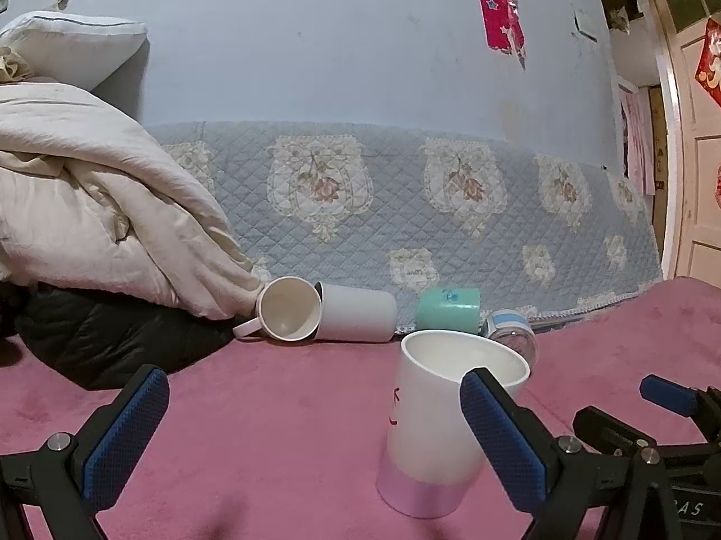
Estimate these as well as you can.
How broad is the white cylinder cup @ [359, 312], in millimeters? 73
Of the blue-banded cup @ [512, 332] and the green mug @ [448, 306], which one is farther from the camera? green mug
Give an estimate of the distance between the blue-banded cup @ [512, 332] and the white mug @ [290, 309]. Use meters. 0.292
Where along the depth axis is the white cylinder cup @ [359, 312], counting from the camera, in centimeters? 45.1
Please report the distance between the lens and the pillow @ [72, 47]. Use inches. 15.7
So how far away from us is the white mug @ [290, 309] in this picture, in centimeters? 44.7
